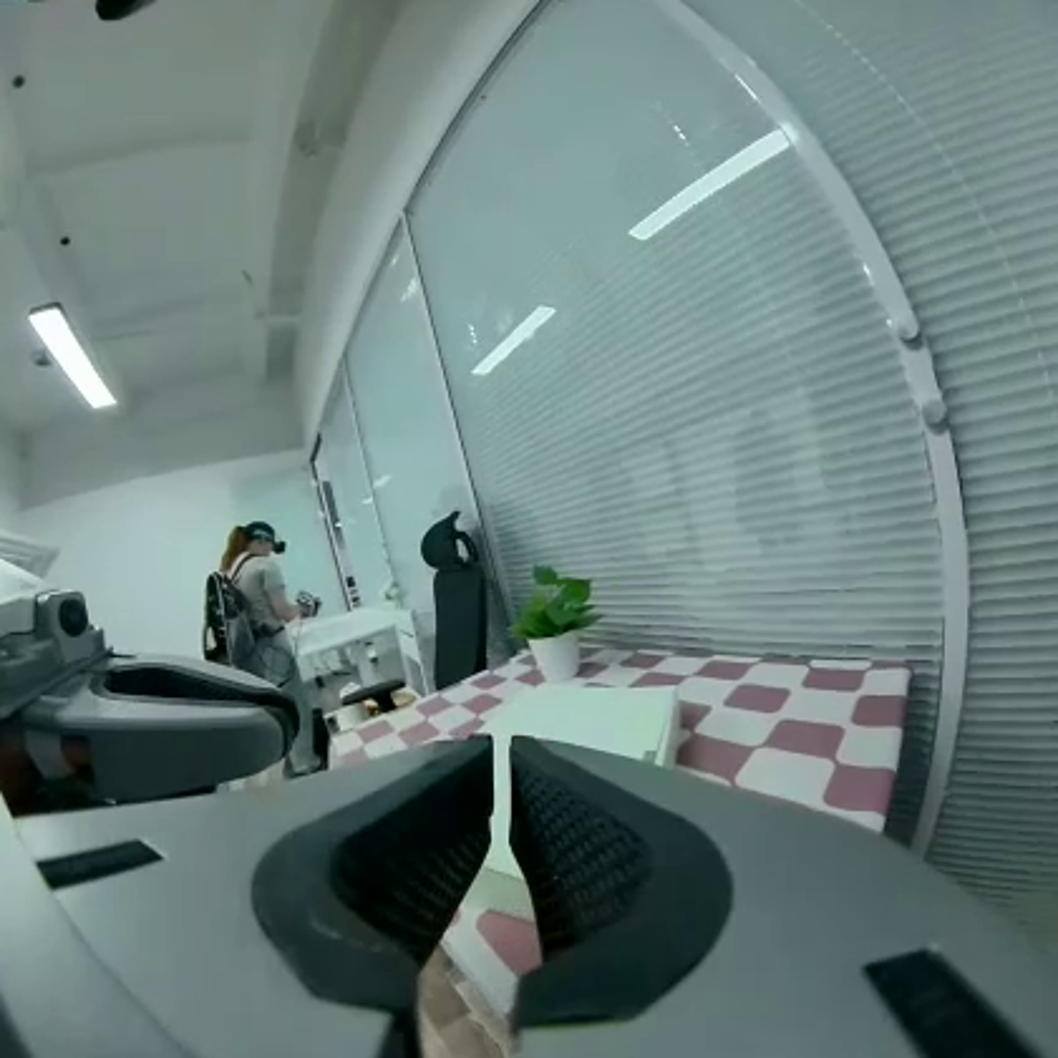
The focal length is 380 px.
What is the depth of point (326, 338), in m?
2.305
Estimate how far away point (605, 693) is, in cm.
50.5
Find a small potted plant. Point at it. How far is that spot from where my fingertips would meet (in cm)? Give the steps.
Where the fingertips would meet: at (473, 727), depth ≈ 10.7 cm
Small potted plant: at (557, 613), depth ≈ 73.2 cm
Ahead = object depth − fingertip depth = 73.2 − 10.7 = 62.5 cm
Right of the fingertips ≈ 12.6 cm
Down from the fingertips ≈ 7.5 cm
Total distance = √(ahead² + right² + down²) = √(62.5² + 12.6² + 7.5²) = 64.2 cm
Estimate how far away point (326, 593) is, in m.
3.700
